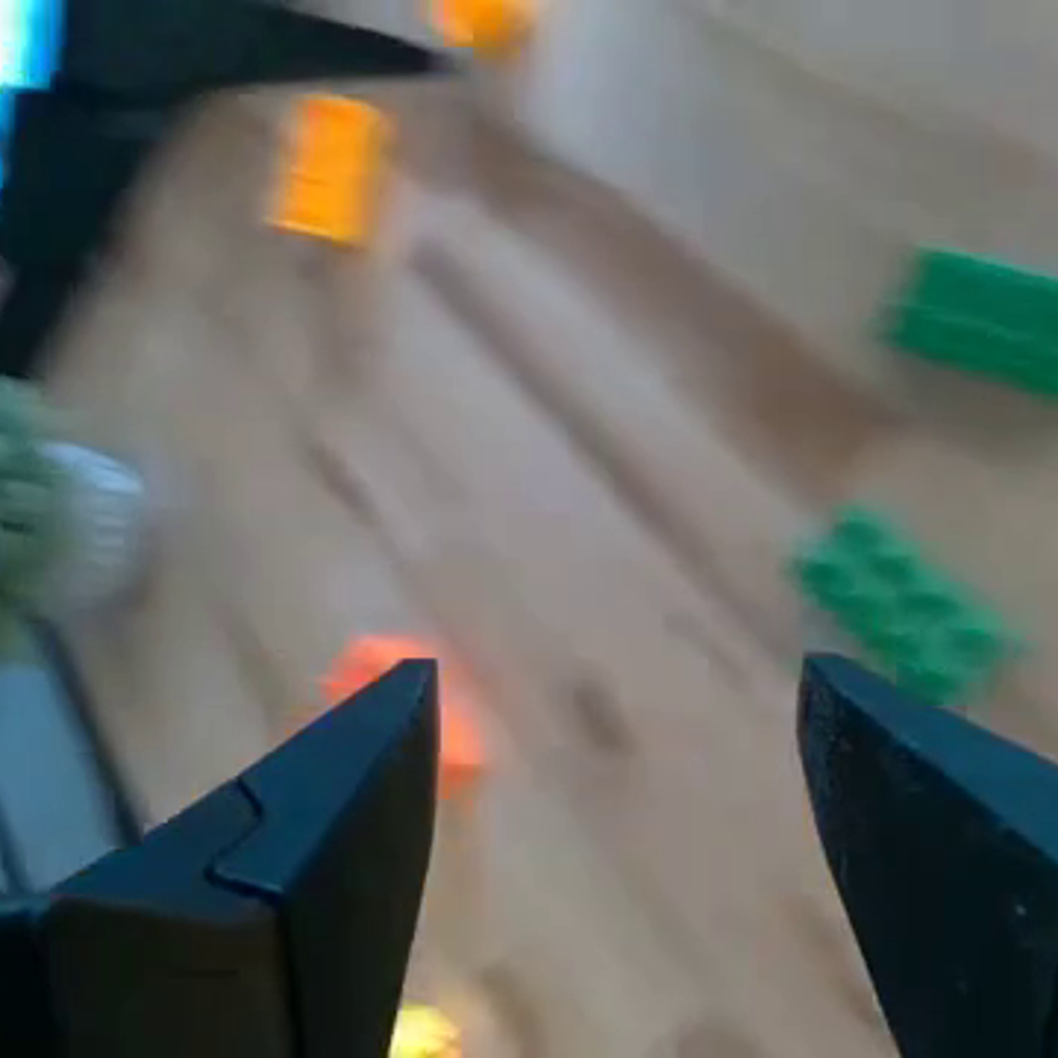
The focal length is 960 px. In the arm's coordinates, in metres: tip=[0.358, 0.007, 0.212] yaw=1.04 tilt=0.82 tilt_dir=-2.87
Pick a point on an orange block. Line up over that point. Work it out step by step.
Orange block: at (327, 189)
Spot straight below the gripper: (1026, 698)
Error right in the image ≈ -0.277 m
Error up in the image ≈ 0.239 m
Image right, in the arm's axes = (cos(yaw), sin(yaw)) = (cos(1.04), sin(1.04)) = (0.506, 0.862)
Image up, in the arm's axes = (-sin(yaw), cos(yaw)) = (-0.862, 0.506)
Move = error right * image right + error up * image up = -0.277 * (0.506, 0.862) + 0.239 * (-0.862, 0.506) = (-0.346, -0.118) m
New position = tip + move = (0.358, 0.007) + (-0.346, -0.118) = (0.012, -0.111) m
Distance to move = sqrt((-0.346)^2 + (-0.118)^2) = 0.366 m
Lined up before moving (within 0.02 m)? 0.366 >= 0.02, so no
